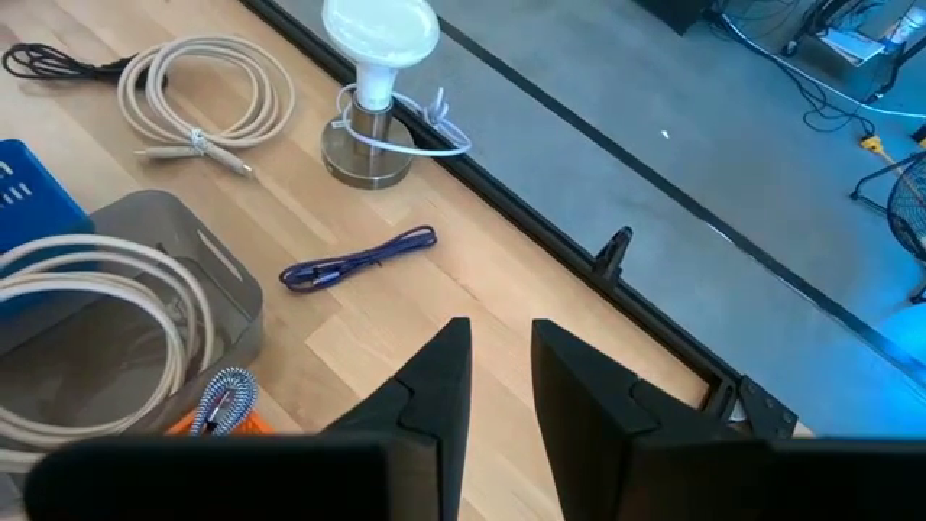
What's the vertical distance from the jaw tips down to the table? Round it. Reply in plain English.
The fingertips are 31 centimeters off the table.

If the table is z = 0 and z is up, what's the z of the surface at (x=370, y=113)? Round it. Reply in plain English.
The surface at (x=370, y=113) is 7 centimeters above the table.

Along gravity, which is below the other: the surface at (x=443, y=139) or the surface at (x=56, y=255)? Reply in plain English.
The one that's lower is the surface at (x=443, y=139).

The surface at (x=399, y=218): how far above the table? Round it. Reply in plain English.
Measured up from the table, the surface at (x=399, y=218) is at 0 centimeters.

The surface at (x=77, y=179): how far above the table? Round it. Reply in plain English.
The surface at (x=77, y=179) is 0 centimeters above the table.

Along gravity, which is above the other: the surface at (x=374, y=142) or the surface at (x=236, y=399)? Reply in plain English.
Of the surface at (x=374, y=142) and the surface at (x=236, y=399), the surface at (x=236, y=399) is higher.

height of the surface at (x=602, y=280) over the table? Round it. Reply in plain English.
The surface at (x=602, y=280) is 2 centimeters above the table.

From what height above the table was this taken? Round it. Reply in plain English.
The lens's height over the table is 41 centimeters.

